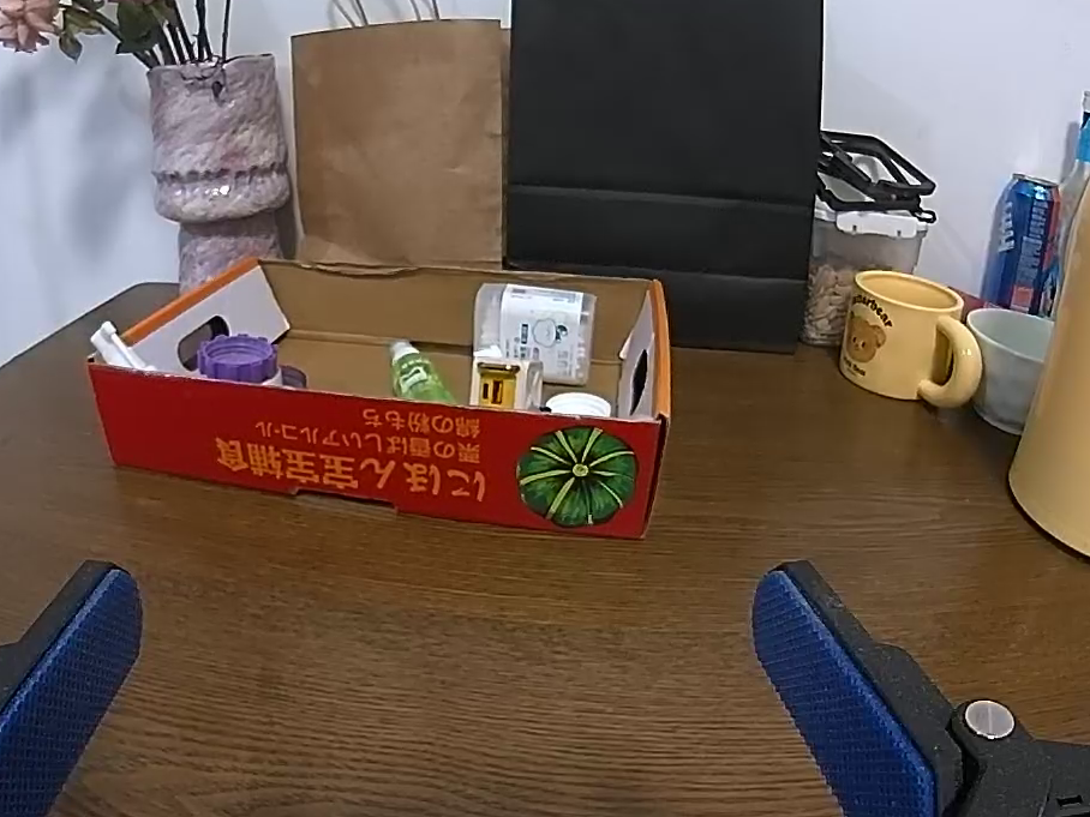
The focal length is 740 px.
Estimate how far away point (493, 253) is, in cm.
63.8
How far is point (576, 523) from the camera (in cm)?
35.8
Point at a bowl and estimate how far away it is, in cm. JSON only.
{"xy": [1010, 359], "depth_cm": 40.4}
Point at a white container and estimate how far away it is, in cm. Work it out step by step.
Position in the image: (543, 326)
Edge pixels: (475, 327), (591, 339)
Size in the image = √((591 − 475)² + (339 − 327)²) = 117 px
True size ≈ 8.0 cm
Distance = focal length × true size ÷ size in the image = 740 × 8.0 ÷ 117 = 50.6 cm
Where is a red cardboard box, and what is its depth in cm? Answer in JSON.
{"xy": [336, 434], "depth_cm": 36.9}
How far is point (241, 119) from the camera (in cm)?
60.9
